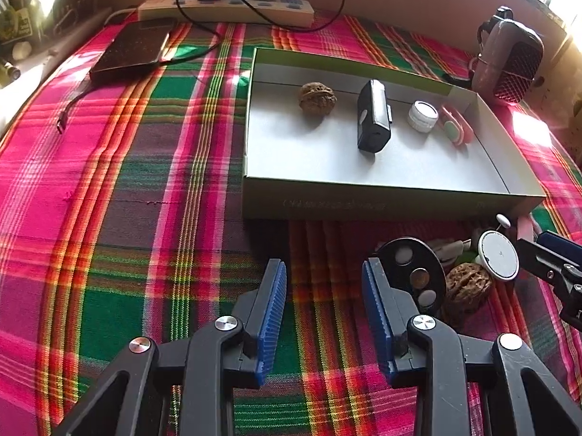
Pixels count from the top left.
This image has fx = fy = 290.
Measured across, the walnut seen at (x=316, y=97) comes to 29mm.
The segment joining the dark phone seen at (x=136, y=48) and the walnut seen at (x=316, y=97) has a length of 204mm.
